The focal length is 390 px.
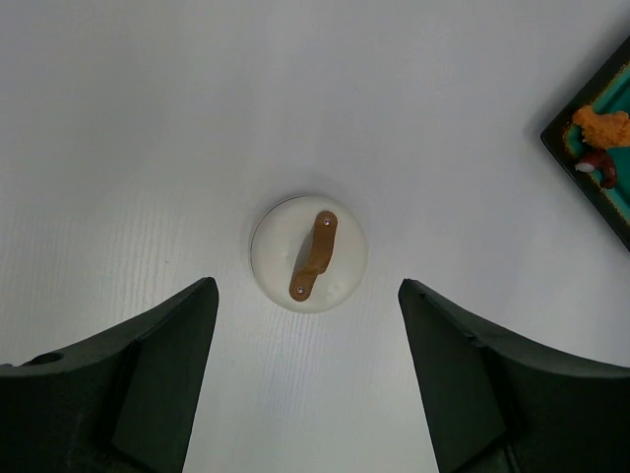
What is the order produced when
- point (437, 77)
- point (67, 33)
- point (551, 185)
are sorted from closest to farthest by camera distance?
1. point (67, 33)
2. point (437, 77)
3. point (551, 185)

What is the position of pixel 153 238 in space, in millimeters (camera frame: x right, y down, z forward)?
(-142, -1, 332)

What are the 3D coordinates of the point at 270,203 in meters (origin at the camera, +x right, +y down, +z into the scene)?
(-0.042, -0.033, 0.350)

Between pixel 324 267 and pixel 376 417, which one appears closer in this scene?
pixel 324 267

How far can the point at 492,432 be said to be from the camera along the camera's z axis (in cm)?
7.7

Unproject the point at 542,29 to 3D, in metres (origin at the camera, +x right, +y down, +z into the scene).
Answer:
(0.233, -0.217, 0.391)

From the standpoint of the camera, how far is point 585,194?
394 mm

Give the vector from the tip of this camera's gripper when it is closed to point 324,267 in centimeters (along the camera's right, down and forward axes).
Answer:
(0.8, 0.4, 17.2)

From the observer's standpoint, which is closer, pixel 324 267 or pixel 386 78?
pixel 324 267

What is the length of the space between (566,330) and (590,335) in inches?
1.32

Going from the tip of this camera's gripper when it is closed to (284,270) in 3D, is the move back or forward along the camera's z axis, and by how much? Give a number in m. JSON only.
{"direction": "forward", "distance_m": 0.188}

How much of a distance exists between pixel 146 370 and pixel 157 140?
0.284 m

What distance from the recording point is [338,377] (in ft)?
1.235

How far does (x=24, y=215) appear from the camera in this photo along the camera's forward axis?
1.020 ft

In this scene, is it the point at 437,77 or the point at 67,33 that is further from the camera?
the point at 437,77

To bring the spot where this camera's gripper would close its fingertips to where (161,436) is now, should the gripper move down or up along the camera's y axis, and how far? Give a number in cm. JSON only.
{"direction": "down", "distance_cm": 3.0}

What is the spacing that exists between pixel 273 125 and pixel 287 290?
0.485 ft

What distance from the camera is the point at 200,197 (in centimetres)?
33.7

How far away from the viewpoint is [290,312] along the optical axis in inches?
14.25

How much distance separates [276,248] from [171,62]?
0.182m

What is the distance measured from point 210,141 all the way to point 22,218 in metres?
0.165

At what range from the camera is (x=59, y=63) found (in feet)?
1.008

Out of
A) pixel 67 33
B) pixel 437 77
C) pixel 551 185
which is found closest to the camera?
pixel 67 33

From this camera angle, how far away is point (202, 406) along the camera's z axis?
1.154 ft

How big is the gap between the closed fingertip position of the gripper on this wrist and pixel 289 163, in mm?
221

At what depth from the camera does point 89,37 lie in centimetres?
31.0

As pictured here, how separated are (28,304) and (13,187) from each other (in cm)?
9.7
